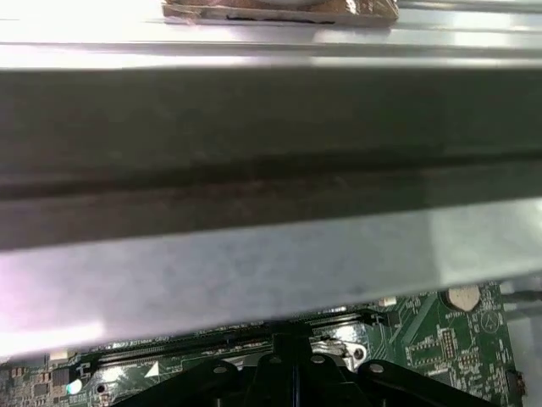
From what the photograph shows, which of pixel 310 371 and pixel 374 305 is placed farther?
pixel 374 305

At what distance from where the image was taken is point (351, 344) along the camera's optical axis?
0.18 metres

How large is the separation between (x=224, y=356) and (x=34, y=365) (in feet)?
0.28

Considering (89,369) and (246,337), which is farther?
(246,337)

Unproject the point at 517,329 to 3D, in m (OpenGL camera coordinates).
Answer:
(0.160, -0.078, -0.215)

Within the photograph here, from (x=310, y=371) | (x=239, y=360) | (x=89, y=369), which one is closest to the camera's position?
(x=310, y=371)

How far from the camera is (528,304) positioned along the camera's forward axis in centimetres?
21.9

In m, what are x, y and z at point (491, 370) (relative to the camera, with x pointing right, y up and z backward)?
(0.128, -0.094, -0.191)

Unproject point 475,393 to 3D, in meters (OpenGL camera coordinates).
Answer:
(0.117, -0.104, -0.188)

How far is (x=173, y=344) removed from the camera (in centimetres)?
15.9

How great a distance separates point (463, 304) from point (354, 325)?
65 millimetres

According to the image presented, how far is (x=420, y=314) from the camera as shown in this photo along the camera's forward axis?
0.616 ft

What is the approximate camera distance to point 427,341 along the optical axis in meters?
0.19

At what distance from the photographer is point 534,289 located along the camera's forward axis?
0.729ft

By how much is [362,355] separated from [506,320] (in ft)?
0.37

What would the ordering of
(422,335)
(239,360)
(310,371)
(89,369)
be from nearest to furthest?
(310,371), (89,369), (239,360), (422,335)

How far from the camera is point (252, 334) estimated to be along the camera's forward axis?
0.17 meters

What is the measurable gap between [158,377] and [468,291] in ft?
0.56

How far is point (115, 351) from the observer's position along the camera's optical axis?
15.1 centimetres

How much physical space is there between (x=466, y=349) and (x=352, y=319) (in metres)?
0.07

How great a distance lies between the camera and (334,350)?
17.3 centimetres

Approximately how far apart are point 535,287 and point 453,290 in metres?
0.08

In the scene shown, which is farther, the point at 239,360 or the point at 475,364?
the point at 475,364
